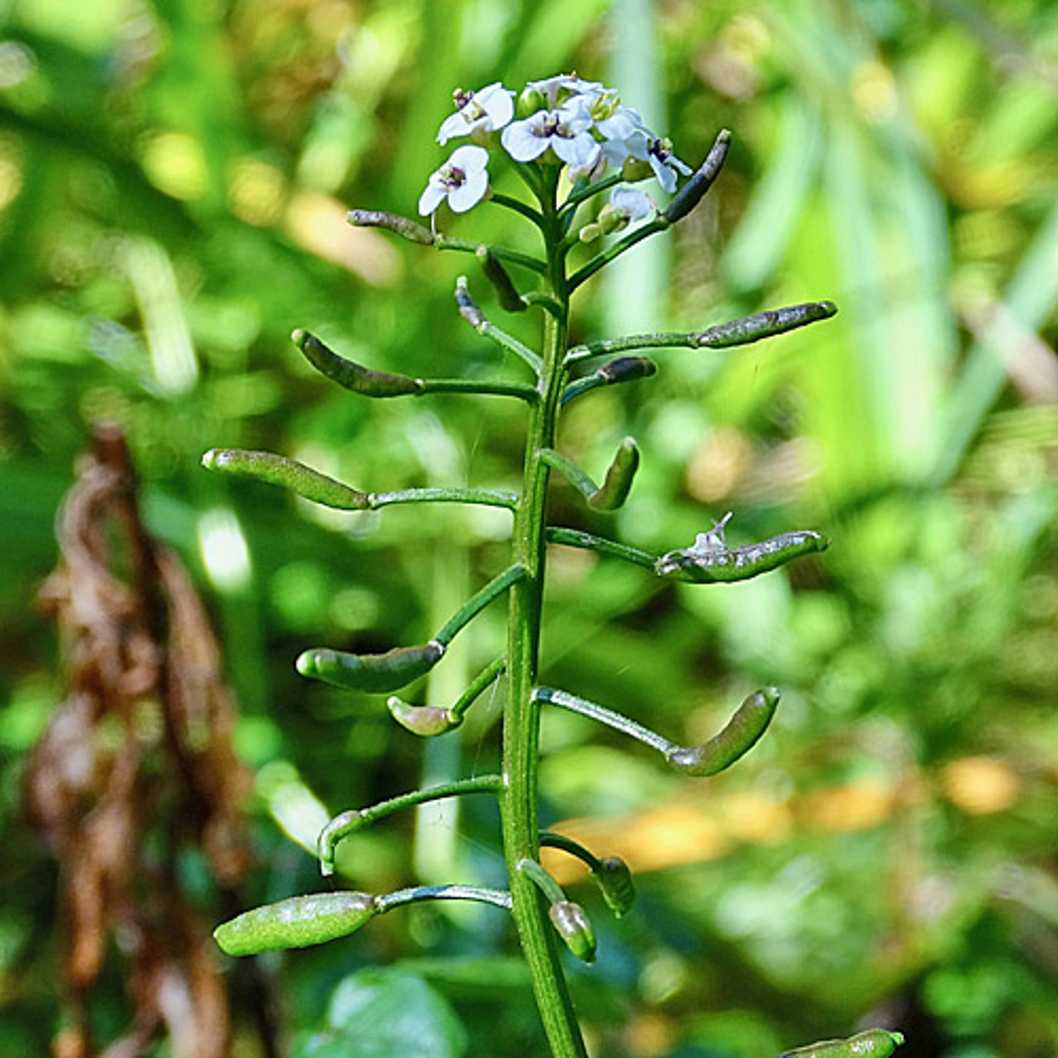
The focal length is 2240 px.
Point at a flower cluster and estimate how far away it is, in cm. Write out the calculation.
Location: (553, 138)
Edge pixels: (439, 138), (688, 168)
Apparent span = √((688 − 439)² + (168 − 138)²) = 251 px
Actual span ≈ 2.0 cm
Depth = focal length × actual span ÷ apparent span = 2240 × 2.0 ÷ 251 = 17.8 cm
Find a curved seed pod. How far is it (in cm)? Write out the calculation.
Location: (739, 559)
Edge pixels: (657, 572), (828, 542)
Apparent span = √((828 − 657)² + (572 − 542)²) = 174 px
Actual span ≈ 1.3 cm
Depth = focal length × actual span ÷ apparent span = 2240 × 1.3 ÷ 174 = 16.7 cm
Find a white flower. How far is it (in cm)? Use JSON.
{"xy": [553, 136], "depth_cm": 17.1}
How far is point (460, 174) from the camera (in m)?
0.178
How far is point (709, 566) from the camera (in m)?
0.172
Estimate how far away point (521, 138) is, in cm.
17.1
